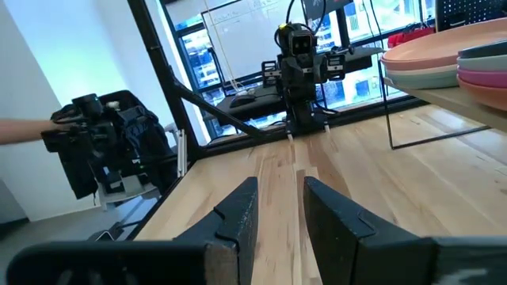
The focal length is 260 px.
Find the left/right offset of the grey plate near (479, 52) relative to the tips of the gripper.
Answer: right by 16.6 centimeters
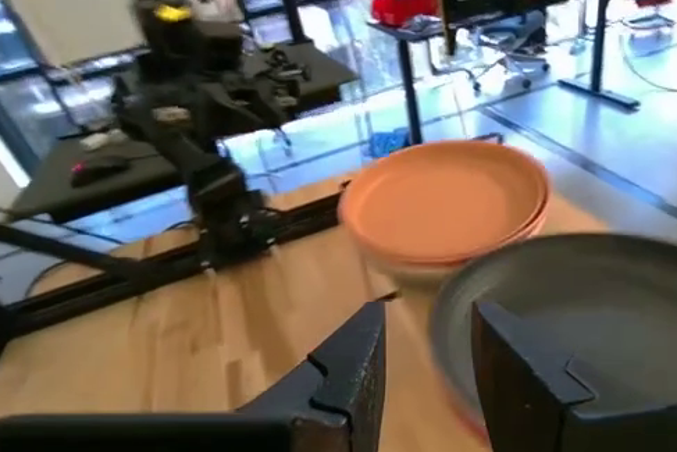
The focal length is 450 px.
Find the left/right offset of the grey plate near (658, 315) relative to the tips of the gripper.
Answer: right by 15.8 centimeters
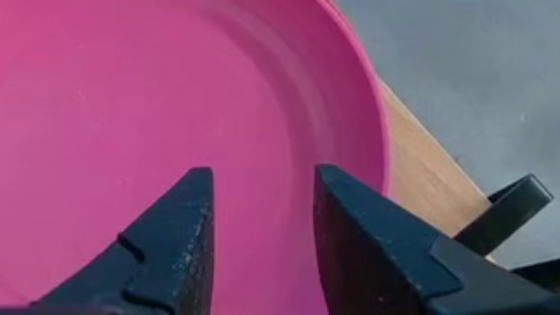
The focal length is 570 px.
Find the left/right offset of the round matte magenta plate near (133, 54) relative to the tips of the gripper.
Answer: left by 4.4 centimeters
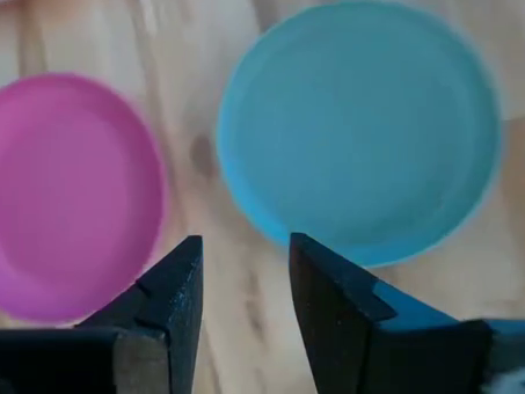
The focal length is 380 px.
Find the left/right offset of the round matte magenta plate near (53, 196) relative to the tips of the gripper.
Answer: left by 14.4 centimeters
